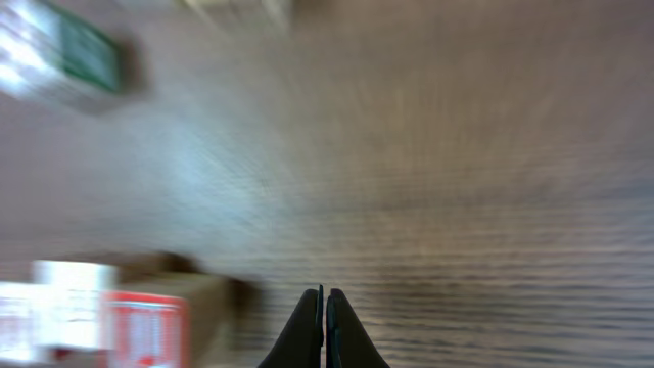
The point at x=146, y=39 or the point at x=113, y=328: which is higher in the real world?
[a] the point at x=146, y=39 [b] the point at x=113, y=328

b

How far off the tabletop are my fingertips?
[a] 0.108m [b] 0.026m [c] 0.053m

b

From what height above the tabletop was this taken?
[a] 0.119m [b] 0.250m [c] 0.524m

a

